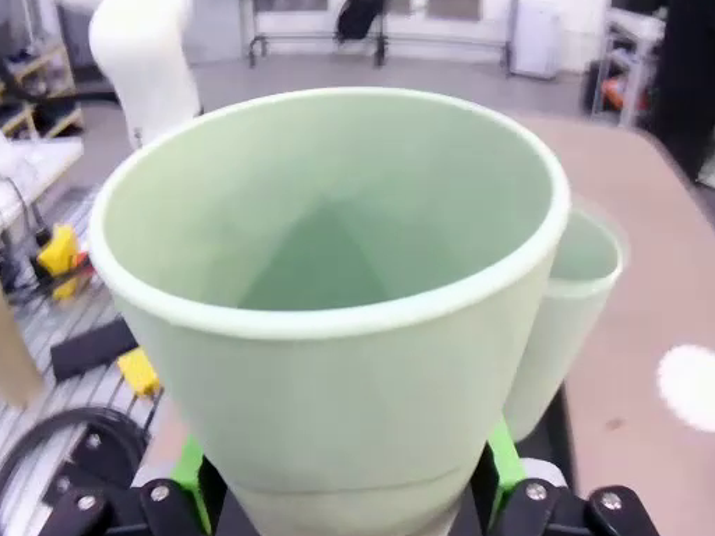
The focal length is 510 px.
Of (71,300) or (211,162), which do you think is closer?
(211,162)

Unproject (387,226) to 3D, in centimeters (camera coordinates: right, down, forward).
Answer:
(0.8, -1.0, 12.7)

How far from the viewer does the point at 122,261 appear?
0.083 metres

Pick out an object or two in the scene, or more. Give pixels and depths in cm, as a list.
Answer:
- mint-green cup (338,337): 5.6 cm

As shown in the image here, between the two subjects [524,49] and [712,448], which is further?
[524,49]

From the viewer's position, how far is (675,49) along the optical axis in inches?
64.54

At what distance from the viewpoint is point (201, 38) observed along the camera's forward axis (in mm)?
3756

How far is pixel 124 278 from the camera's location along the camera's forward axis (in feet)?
0.210

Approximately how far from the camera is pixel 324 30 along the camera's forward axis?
12.485 ft

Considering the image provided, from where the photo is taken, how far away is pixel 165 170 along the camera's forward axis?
98 mm

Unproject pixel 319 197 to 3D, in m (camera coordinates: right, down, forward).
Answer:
(-0.009, -0.018, 0.125)

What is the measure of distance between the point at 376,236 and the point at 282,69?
3881 millimetres

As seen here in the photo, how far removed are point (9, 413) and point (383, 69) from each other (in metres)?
3.606

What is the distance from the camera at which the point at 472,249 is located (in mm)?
112

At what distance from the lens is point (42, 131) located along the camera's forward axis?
2.654m

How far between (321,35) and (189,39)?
1.103m

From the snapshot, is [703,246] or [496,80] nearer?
[703,246]

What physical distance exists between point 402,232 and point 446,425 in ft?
0.196
